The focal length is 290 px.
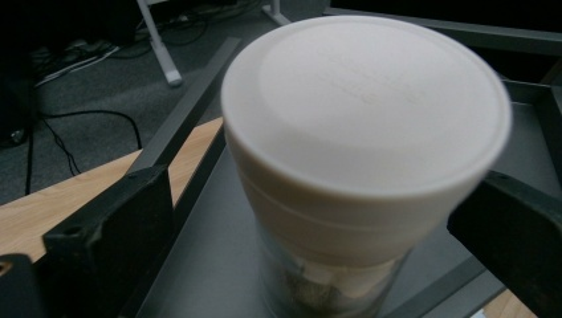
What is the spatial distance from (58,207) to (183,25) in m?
2.38

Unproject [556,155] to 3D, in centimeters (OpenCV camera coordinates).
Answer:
(21.7, -0.2, 22.4)

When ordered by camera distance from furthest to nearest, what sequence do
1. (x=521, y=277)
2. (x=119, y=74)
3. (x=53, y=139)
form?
(x=119, y=74) → (x=53, y=139) → (x=521, y=277)

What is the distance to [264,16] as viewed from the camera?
2.44 m

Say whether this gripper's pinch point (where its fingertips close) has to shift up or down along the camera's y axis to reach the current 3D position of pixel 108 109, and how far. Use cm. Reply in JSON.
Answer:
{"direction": "up", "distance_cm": 31.1}

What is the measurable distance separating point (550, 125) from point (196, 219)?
0.29m

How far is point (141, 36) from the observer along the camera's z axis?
2.23m

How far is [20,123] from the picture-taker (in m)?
1.57

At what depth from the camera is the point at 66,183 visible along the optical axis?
1.233 ft

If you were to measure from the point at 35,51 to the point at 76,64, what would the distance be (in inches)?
12.67

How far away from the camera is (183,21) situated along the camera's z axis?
2.35 m

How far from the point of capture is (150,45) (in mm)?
2215

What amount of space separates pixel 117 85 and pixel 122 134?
497mm

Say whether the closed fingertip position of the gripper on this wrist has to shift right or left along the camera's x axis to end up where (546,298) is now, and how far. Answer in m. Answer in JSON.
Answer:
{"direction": "right", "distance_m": 0.048}

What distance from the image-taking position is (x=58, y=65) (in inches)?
81.29

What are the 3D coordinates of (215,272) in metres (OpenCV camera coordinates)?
(-0.039, 0.070, 0.175)

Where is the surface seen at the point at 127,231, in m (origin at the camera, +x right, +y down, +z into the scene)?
(-0.037, 0.018, 0.070)

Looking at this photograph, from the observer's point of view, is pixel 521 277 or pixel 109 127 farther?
pixel 109 127

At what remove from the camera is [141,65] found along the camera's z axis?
6.735ft

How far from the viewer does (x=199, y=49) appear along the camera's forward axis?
2.15 metres

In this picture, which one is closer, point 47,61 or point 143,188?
point 143,188

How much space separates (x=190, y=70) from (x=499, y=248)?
2127 millimetres

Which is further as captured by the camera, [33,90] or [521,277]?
[33,90]

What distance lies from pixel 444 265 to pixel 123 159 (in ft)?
1.29

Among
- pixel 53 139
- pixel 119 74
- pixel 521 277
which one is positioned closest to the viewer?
pixel 521 277

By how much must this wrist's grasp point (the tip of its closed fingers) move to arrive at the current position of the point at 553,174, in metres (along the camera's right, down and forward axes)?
(0.201, 0.005, 0.108)

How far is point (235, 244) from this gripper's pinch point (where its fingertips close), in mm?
96
